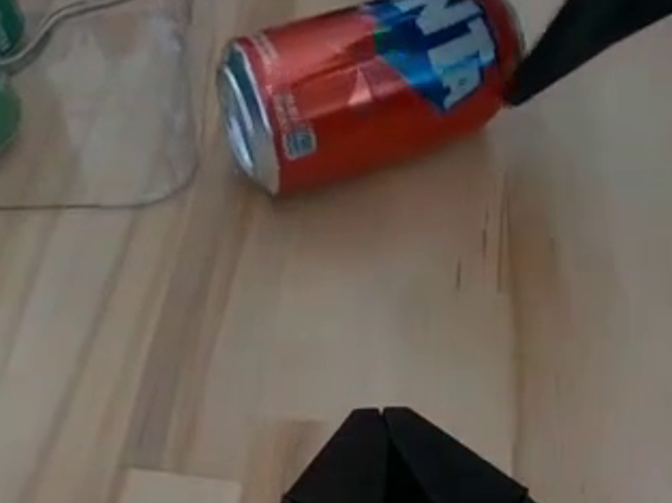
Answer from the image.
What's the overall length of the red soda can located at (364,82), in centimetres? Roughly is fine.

13 cm.

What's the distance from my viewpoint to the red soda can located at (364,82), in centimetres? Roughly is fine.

27 cm.

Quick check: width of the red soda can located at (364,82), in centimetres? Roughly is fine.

6 cm.

